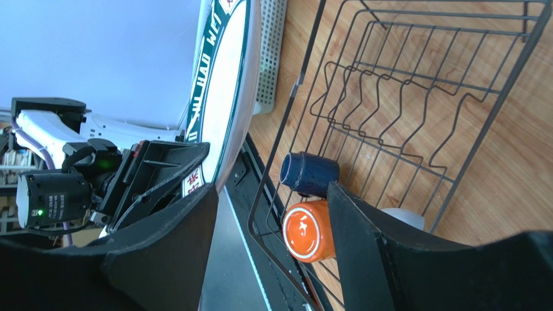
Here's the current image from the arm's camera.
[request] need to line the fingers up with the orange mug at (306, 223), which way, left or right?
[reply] right
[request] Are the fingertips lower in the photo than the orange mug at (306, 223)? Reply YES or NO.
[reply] NO.
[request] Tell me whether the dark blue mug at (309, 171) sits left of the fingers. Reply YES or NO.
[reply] NO.
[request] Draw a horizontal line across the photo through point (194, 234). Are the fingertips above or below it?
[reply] Above.
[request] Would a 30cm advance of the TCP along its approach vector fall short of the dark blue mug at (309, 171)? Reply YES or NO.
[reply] NO.
